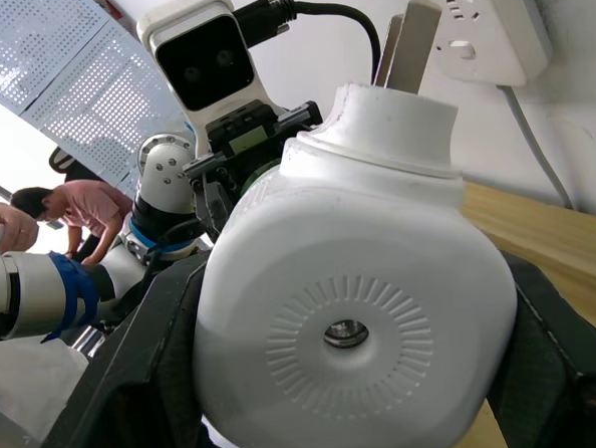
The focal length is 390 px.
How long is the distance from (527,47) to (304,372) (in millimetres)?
254

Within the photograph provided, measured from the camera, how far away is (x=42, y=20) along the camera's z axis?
112.0 centimetres

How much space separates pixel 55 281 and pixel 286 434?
0.962 feet

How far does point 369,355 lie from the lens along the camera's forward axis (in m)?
0.074

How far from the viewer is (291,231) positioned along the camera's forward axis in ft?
0.215

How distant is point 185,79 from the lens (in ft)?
0.620

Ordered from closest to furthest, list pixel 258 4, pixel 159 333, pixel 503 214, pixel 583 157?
pixel 159 333, pixel 258 4, pixel 583 157, pixel 503 214

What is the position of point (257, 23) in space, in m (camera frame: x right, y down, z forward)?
(-0.020, -0.100, 0.193)

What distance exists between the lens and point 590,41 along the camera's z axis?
230mm

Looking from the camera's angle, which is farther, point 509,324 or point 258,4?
point 258,4

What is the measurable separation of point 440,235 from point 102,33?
1397 millimetres

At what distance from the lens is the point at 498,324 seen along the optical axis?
0.069 meters

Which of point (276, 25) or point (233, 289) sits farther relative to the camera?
point (276, 25)

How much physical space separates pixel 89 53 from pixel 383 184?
4.557ft

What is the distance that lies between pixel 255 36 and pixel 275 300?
0.169m

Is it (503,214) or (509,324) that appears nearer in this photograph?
(509,324)

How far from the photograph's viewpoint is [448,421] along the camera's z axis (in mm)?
74

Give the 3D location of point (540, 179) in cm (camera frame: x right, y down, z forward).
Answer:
(24.1, -4.4, 38.2)

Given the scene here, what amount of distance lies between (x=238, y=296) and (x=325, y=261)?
16 millimetres

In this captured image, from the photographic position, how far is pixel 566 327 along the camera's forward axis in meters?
0.063

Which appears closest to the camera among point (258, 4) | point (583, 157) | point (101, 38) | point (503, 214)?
point (258, 4)

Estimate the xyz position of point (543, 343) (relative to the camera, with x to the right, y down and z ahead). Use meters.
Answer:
(0.040, 0.019, 0.062)

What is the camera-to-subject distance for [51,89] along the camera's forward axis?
1185mm
